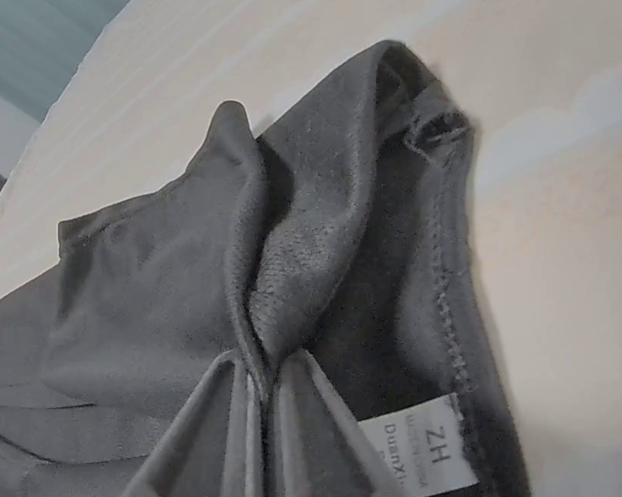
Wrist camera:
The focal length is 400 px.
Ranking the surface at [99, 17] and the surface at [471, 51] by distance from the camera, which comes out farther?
the surface at [99, 17]

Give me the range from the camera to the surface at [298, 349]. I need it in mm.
about 96 mm

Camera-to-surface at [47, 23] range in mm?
about 1453 mm

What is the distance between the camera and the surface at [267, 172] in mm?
about 131 mm

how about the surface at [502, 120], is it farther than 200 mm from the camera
no

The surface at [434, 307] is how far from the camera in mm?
about 92 mm

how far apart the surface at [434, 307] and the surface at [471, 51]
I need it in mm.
about 82 mm

